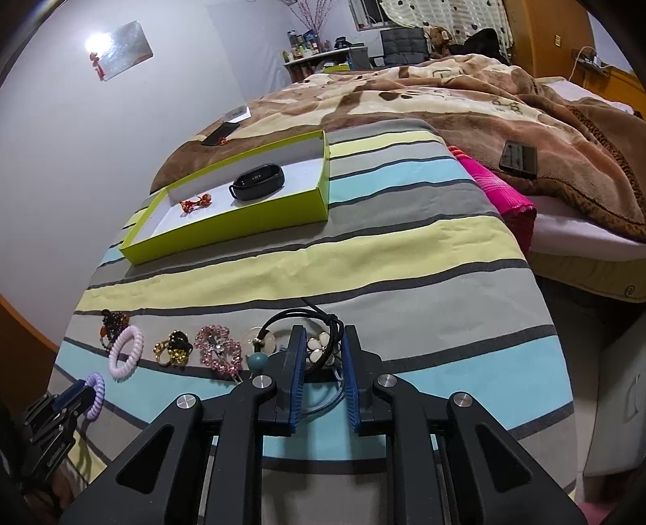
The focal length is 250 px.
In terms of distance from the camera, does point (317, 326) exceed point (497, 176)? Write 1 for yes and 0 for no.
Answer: 0
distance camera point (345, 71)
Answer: Roughly 1330 mm.
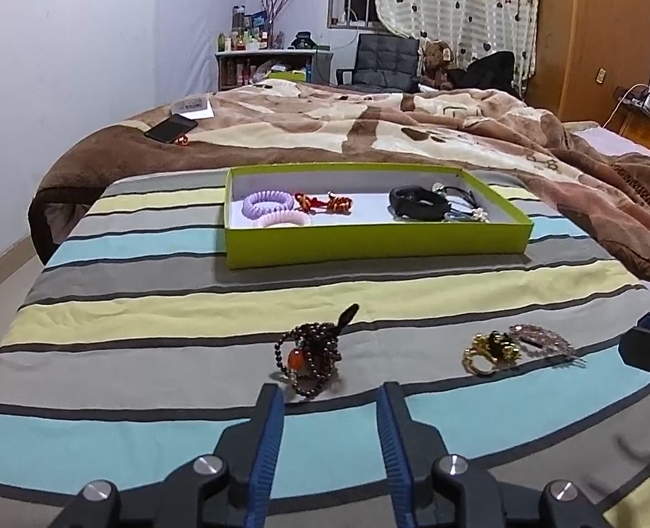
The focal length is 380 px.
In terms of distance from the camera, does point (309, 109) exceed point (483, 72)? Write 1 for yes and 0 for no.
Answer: 0
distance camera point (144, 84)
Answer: Roughly 1724 mm.
